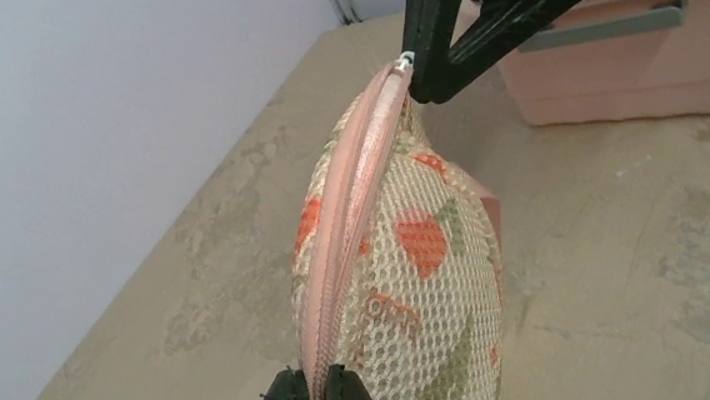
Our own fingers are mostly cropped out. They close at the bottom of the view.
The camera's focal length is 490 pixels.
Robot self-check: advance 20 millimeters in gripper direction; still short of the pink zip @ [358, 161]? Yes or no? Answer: yes
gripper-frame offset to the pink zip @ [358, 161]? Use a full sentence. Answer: The TCP reaches the pink zip @ [358, 161] after a tool-frame translation of 9 millimeters to the right, 36 millimeters up and 38 millimeters forward.
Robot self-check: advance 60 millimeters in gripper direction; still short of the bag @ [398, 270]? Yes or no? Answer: no
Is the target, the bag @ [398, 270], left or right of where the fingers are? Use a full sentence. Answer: In the photo, the bag @ [398, 270] is found to the right of the gripper.
